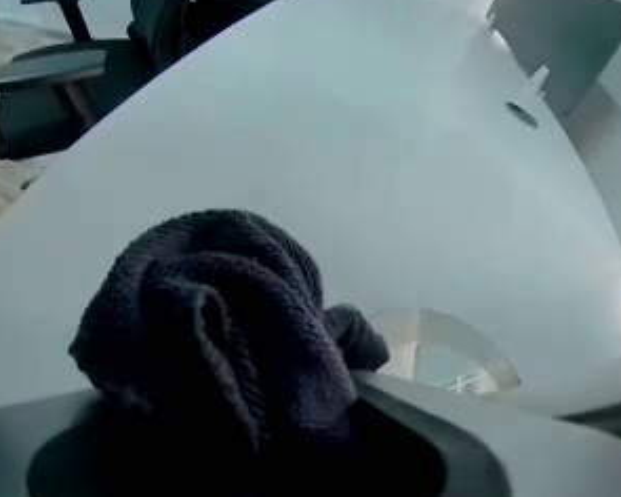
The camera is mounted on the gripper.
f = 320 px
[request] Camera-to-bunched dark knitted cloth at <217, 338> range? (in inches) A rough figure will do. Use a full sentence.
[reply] The camera is 3 inches from the bunched dark knitted cloth at <217, 338>.
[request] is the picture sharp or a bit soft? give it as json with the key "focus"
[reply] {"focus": "a bit soft"}
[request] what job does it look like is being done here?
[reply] probably wiping or handling a cloth at a table
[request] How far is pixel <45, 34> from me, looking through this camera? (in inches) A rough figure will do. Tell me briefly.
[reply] Looks like 64 inches.
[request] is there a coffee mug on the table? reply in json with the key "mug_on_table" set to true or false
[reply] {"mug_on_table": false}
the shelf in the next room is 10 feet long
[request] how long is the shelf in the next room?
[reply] 10 feet
